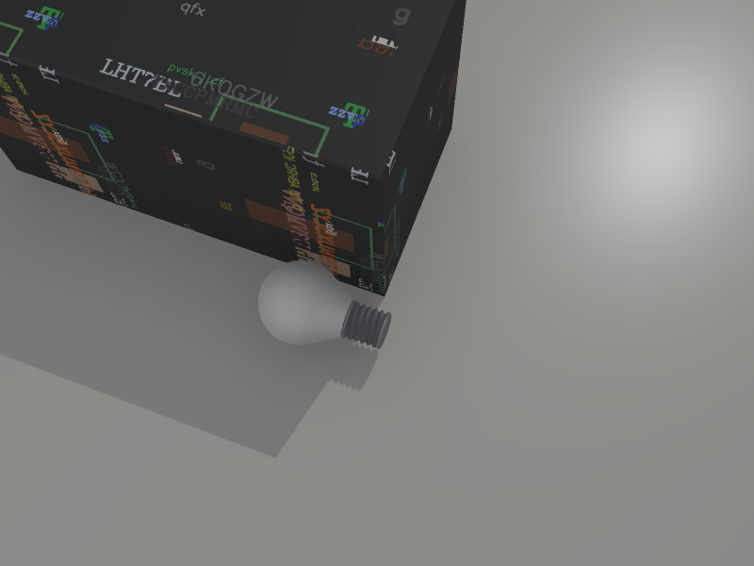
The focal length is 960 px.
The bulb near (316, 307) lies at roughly 10.9 inches from the camera.
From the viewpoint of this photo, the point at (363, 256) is 11.0 inches away.
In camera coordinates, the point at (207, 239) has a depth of 12.3 inches.
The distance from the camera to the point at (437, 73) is 10.1 inches.
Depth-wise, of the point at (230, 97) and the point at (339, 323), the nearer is the point at (230, 97).
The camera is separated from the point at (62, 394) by 11.5 inches.
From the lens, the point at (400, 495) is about 11.0 inches away.
